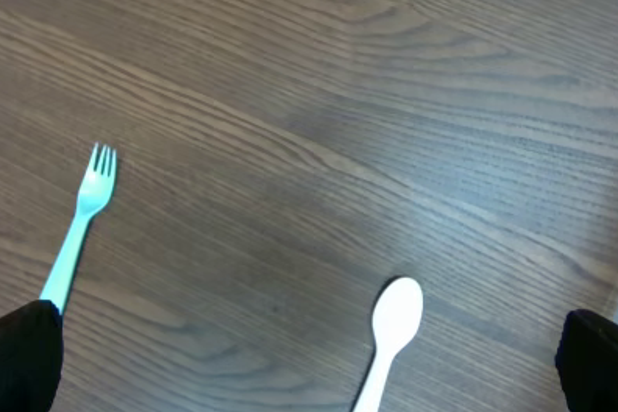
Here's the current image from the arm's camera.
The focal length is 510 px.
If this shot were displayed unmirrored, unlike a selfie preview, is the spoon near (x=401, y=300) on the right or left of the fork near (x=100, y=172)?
right

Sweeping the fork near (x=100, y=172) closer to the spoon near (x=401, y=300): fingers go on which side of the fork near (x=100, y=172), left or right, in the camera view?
left

